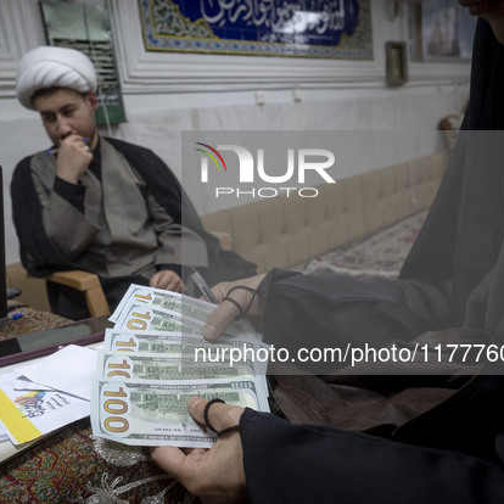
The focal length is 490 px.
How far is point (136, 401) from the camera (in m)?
0.440
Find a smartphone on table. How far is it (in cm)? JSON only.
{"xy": [49, 341], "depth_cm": 55.9}
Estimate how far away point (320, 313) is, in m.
0.542
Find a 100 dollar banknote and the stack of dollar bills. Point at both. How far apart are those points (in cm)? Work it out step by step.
100 dollar banknote: at (164, 409), depth ≈ 43.5 cm
Stack of dollar bills: at (171, 370), depth ≈ 48.1 cm
Difference in the image plane ≈ 2.4 cm
Depth difference = 48.1 - 43.5 = 4.6 cm
Distance = sqrt(difference in the image plane^2 + depth difference^2) = sqrt(2.4^2 + 4.6^2) = 5.2 cm
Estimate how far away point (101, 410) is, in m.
0.424
